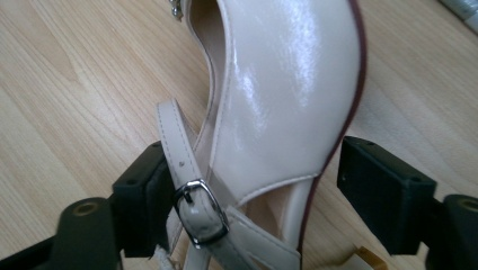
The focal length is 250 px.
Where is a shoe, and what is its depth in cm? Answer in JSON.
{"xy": [284, 46], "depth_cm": 7.2}
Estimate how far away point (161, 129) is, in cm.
7.3
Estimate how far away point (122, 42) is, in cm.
15.2
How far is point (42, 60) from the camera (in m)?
0.15
